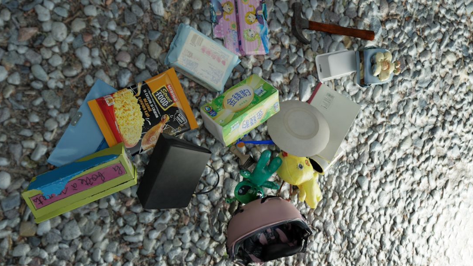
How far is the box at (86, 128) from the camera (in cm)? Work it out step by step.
Edges: (108, 84), (58, 166)
True size across the line of sight ≈ 23.2 cm
Size in the image = √((108 − 58)² + (166 − 84)²) = 96 px
Focal length ≈ 400 px
Depth = focal length × true size / size in the image = 400 × 23.2 / 96 = 96.7 cm
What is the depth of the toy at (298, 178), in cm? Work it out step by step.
Edges: (281, 152), (321, 199)
True size across the line of sight ≈ 18.0 cm
Size in the image = √((321 − 281)² + (199 − 152)²) = 62 px
Depth = focal length × true size / size in the image = 400 × 18.0 / 62 = 116.1 cm
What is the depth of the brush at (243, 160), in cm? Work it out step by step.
Edges: (229, 148), (255, 167)
True size across the line of sight ≈ 8.9 cm
Size in the image = √((255 − 229)² + (167 − 148)²) = 32 px
Depth = focal length × true size / size in the image = 400 × 8.9 / 32 = 111.2 cm
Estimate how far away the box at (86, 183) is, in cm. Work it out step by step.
Edges: (27, 205), (133, 162)
True size across the line of sight ≈ 25.0 cm
Size in the image = √((133 − 27)² + (205 − 162)²) = 114 px
Depth = focal length × true size / size in the image = 400 × 25.0 / 114 = 87.7 cm
